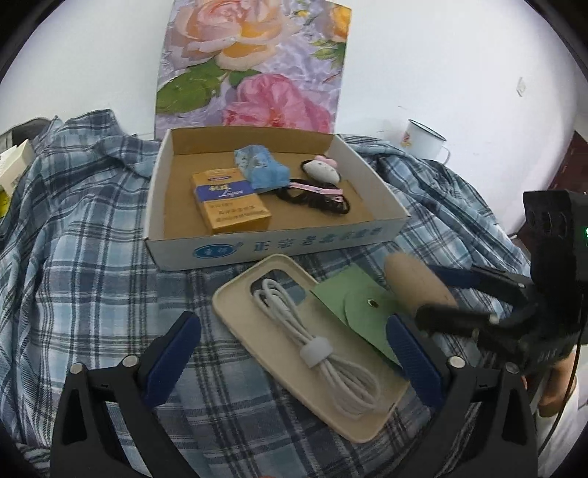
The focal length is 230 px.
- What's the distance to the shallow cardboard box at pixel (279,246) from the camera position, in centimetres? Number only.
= 17.2
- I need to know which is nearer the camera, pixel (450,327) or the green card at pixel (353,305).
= pixel (450,327)
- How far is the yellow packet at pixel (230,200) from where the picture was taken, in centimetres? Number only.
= 19.0
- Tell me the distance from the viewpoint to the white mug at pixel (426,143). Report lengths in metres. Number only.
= 0.402
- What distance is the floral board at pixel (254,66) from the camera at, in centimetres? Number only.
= 25.5
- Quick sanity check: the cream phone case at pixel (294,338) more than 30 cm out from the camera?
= No.
